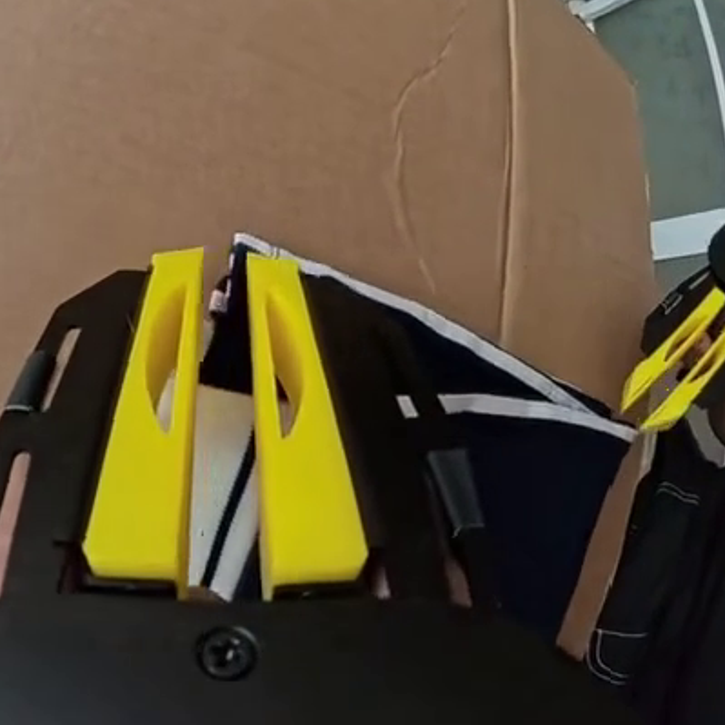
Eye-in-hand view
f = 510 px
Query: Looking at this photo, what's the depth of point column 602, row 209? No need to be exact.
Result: Somewhere near 51 centimetres.
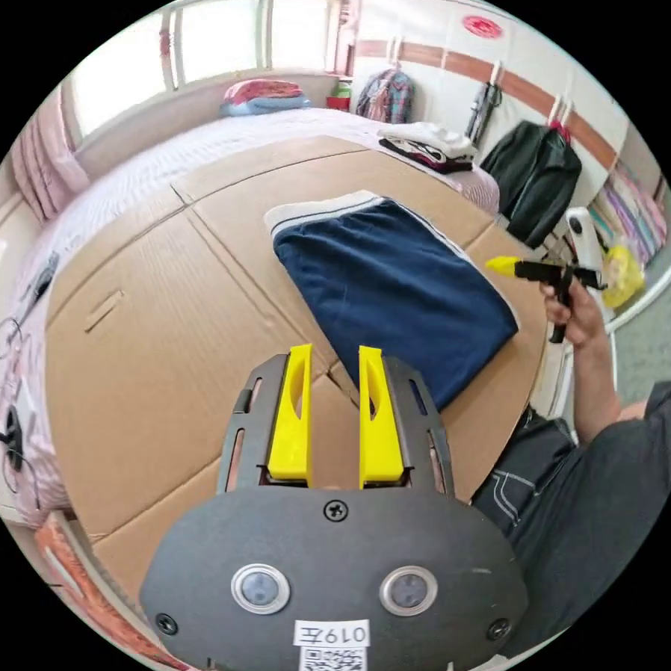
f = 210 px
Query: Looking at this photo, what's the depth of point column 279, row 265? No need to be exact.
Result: Somewhere near 36 centimetres.
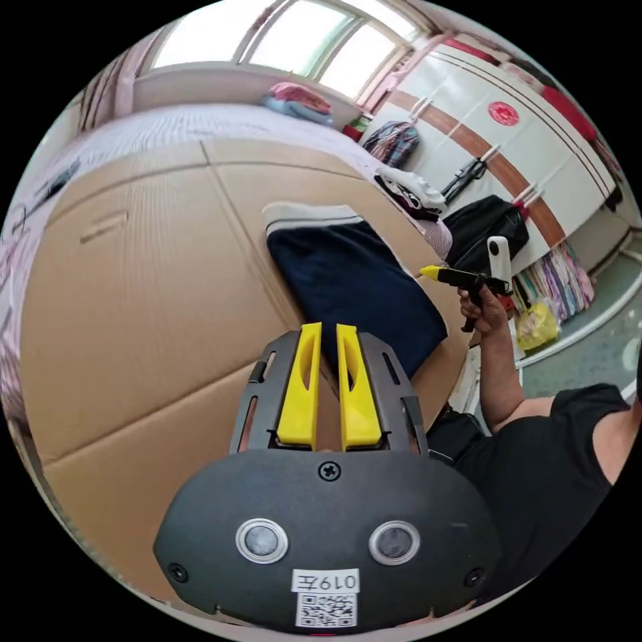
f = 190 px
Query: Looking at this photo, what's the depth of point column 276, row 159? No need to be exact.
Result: Somewhere near 54 centimetres.
